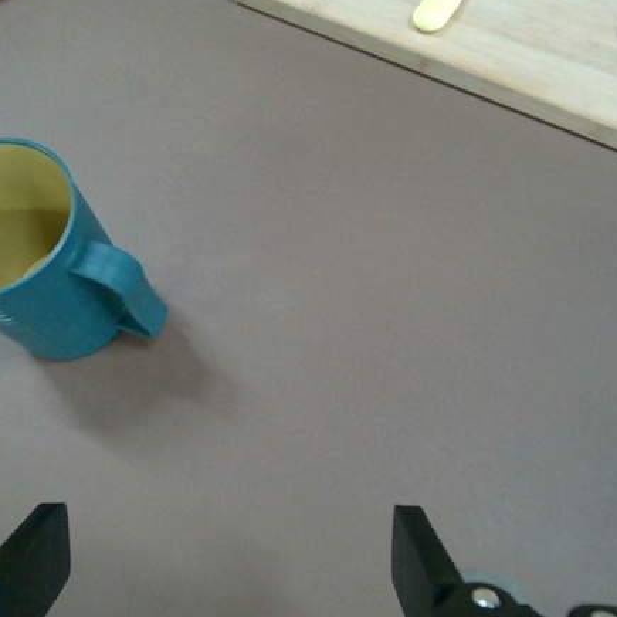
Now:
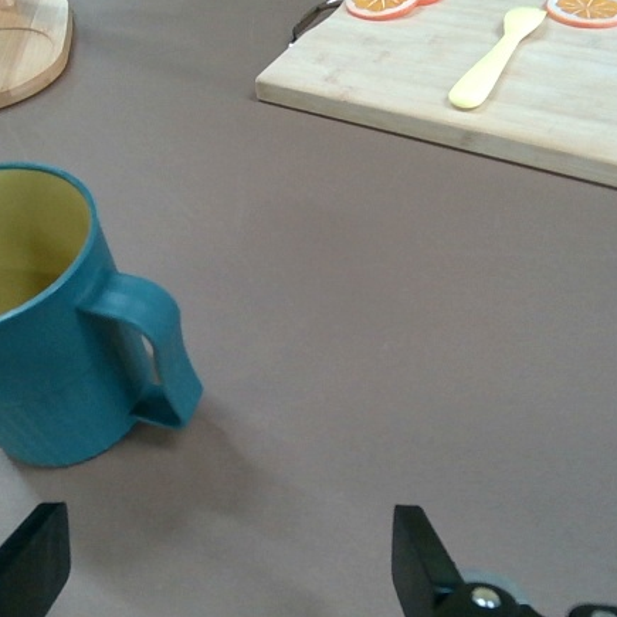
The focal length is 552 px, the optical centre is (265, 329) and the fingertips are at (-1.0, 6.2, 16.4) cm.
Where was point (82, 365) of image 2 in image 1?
[74, 302]
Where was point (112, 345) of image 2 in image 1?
[95, 286]
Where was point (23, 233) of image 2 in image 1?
[23, 184]
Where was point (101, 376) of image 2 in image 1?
[89, 306]
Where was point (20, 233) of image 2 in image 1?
[20, 184]
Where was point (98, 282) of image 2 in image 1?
[80, 248]
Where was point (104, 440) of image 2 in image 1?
[97, 342]
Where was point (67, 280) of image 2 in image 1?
[56, 253]
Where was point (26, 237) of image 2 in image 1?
[24, 188]
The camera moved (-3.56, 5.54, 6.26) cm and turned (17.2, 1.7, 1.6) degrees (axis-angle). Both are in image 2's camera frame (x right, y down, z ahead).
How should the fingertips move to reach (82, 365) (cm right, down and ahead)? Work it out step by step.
Match in image 1: (74, 302)
Lens distortion: small
Corrected for the turn = (74, 302) rotated by (-17.2, -1.7, -1.6) degrees = (50, 477)
Parallax in y = 477 - 365 = 112 px
Pixels from centre = 477 - 329 = 148 px
Depth = (focal length * move down - pixels from centre * move ahead) / parallax = (552 * 5.54 - 148 * 6.26) / 112 = (3058.08 - 926.48) / 112 = 2131.6 / 112 = 19.0 cm
Right of the camera = (x - centre x) * depth / focal length = (82 - 265) * 19.0 / 552 = -6.3 cm
Down from the camera = (y - centre y) * depth / focal length = (365 - 329) * 19.0 / 552 = 1.2 cm
Offset = (right, down, depth) - fingertips = (-6.3, 1.2, 19.0) - (-1.0, 6.2, 16.4) = (-5.3, -5.0, 2.6) cm
Is that point where the fingertips would close? no
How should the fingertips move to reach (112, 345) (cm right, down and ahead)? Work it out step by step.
Match in image 1: (95, 286)
Lens distortion: small
Corrected for the turn = (95, 286) rotated by (-17.2, -1.7, -1.6) degrees = (74, 460)
Parallax in y = 460 - 345 = 115 px
Pixels from centre = 460 - 329 = 131 px
Depth = (focal length * move down - pixels from centre * move ahead) / parallax = (552 * 5.54 - 131 * 6.26) / 115 = (3058.08 - 820.06) / 115 = 2238.02 / 115 = 19.5 cm
Right of the camera = (x - centre x) * depth / focal length = (112 - 265) * 19.5 / 552 = -5.4 cm
Down from the camera = (y - centre y) * depth / focal length = (345 - 329) * 19.5 / 552 = 0.6 cm
Offset = (right, down, depth) - fingertips = (-5.4, 0.6, 19.5) - (-1.0, 6.2, 16.4) = (-4.4, -5.6, 3.1) cm
Is that point where the fingertips would close? no
